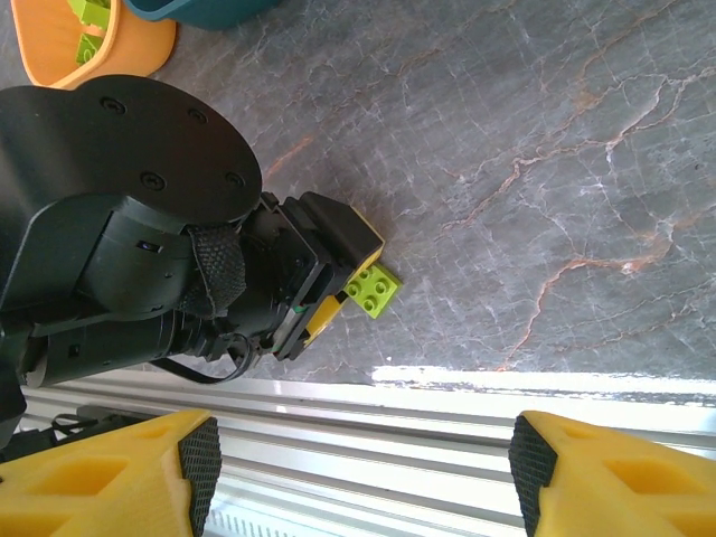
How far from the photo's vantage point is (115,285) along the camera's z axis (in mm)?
136

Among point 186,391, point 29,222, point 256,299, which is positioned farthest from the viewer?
point 186,391

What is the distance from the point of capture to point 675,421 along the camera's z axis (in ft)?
0.751

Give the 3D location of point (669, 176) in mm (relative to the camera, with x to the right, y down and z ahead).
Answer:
(154, -45, 218)

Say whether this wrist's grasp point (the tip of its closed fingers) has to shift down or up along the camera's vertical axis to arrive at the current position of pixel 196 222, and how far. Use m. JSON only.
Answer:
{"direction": "up", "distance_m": 0.047}

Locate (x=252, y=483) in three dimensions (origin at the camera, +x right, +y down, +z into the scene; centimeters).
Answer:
(-10.5, 20.8, 41.4)

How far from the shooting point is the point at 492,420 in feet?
0.924

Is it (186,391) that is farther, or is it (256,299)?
(186,391)

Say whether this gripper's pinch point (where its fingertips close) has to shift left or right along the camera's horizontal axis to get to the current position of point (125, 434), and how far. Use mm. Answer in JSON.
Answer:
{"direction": "left", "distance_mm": 42}

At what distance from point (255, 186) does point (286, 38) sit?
0.235m

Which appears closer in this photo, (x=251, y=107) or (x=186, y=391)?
(x=251, y=107)

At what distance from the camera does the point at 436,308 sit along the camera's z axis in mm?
293

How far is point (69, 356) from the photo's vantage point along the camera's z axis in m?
0.160

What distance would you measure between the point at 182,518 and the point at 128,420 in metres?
0.505

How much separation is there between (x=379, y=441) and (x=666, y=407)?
0.189m

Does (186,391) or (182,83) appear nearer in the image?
(182,83)

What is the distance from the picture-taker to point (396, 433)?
32.5cm

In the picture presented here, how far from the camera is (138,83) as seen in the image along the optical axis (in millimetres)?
135

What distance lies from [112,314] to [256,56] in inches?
10.62

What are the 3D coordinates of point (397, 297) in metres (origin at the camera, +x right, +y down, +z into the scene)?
(0.025, 0.023, 0.307)

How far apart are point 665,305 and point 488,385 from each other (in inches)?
4.32

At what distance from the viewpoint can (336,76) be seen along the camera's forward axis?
0.312m

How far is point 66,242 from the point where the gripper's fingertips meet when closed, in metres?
0.093

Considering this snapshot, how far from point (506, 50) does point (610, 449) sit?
0.787 ft

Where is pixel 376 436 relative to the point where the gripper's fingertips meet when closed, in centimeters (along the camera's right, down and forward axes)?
(1.0, 9.7, 24.1)

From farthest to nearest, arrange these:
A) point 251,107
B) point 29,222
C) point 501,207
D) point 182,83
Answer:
point 182,83
point 251,107
point 501,207
point 29,222

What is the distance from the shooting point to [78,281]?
0.443 feet
